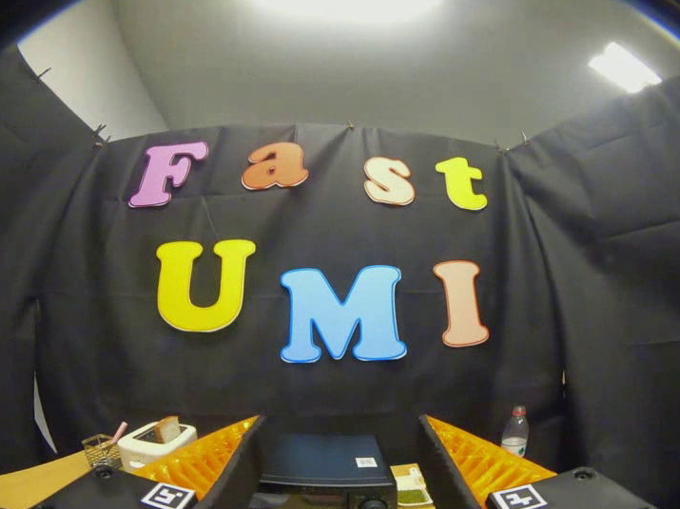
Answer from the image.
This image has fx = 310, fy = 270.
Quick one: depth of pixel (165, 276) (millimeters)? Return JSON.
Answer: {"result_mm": 918}
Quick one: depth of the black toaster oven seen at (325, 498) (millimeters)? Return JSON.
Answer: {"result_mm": 277}
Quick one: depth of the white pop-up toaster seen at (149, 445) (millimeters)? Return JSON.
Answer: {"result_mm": 404}
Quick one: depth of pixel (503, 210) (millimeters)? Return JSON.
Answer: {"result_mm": 1127}
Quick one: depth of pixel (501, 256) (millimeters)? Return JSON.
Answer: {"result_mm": 1041}
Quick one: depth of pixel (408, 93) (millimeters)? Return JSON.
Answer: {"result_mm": 2309}
